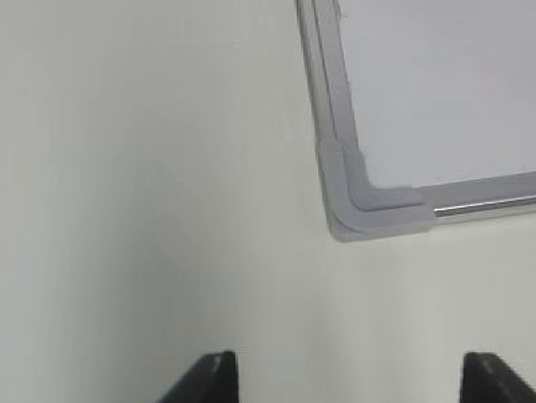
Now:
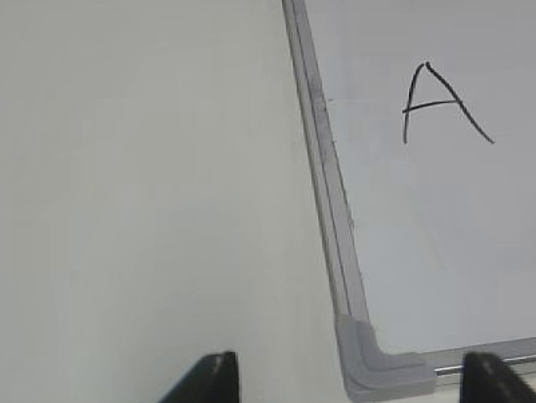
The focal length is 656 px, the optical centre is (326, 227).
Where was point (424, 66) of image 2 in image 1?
out of view
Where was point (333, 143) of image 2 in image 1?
out of view
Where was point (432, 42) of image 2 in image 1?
out of view
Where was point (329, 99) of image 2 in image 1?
out of view
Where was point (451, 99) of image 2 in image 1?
out of view
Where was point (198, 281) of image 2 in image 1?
[148, 88]
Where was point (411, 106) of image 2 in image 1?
out of view
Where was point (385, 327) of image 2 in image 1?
[377, 155]
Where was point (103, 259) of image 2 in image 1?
[24, 53]
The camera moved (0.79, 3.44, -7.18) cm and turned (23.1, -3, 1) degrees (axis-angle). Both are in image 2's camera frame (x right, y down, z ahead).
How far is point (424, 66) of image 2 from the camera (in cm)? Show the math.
In image 1: out of view, so can't triangulate
Depth by eye ≈ 51.4 cm
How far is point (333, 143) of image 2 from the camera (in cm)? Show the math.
In image 1: out of view, so can't triangulate
Depth by eye ≈ 46.7 cm
